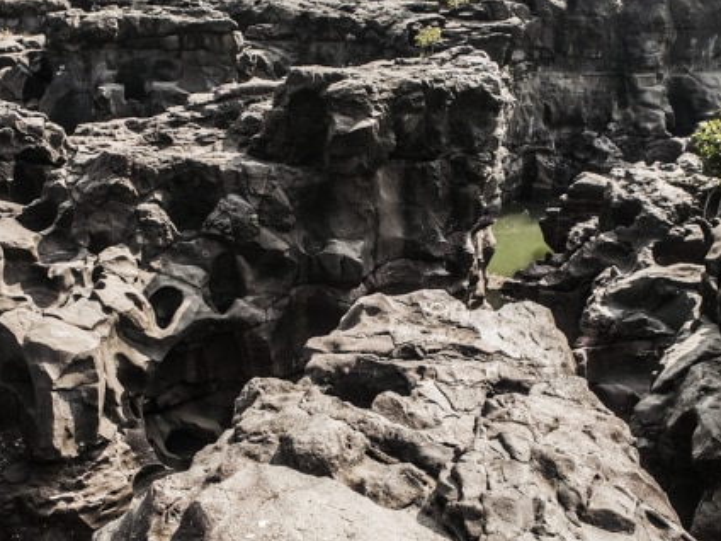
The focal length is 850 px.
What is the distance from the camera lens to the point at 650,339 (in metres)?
21.2

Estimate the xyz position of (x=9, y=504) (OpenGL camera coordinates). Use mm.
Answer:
(-5901, -3929, -13902)

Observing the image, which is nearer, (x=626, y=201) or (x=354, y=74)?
(x=354, y=74)

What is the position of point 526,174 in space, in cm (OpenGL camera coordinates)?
(937, 544, -4859)

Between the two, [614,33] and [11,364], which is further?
[614,33]

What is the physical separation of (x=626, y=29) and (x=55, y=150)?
37026 millimetres

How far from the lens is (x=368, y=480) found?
29.7 ft

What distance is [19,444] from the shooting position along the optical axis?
14.0m

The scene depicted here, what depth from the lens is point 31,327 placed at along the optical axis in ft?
46.1

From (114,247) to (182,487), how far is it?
10.5m

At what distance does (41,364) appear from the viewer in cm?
1356

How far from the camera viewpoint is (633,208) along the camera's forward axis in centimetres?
2617

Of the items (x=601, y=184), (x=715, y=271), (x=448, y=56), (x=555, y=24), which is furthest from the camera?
(x=555, y=24)

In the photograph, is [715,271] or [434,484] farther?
[715,271]

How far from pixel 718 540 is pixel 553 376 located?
14.0 ft

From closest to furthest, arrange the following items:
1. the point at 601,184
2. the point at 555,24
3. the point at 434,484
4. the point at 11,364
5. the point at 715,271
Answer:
1. the point at 434,484
2. the point at 11,364
3. the point at 715,271
4. the point at 601,184
5. the point at 555,24

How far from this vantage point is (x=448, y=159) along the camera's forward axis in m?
22.2

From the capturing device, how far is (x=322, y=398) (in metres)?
11.0

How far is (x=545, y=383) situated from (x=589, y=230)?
19.1 meters

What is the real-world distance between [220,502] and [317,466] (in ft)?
3.88

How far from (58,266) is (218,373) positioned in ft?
14.4

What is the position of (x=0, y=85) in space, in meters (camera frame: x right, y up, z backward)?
(-14.79, 7.59, -34.24)

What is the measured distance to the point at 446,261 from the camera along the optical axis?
22.4m
